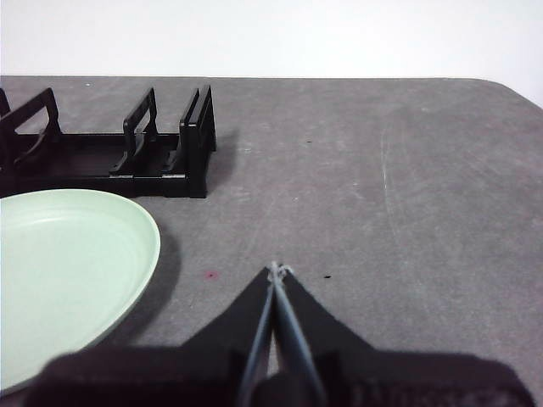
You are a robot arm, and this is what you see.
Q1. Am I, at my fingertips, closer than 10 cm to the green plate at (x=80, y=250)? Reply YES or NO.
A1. NO

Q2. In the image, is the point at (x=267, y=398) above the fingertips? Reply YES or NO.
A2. NO

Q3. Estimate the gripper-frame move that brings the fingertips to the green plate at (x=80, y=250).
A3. 6.4 in left, 3.1 in down, 6.9 in forward

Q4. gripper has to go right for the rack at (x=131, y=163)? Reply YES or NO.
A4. NO

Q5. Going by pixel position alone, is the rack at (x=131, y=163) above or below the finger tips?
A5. above

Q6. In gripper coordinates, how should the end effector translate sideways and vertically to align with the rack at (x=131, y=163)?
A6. 5.9 in left, 1.3 in down

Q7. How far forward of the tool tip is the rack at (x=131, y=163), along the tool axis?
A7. about 10.9 in

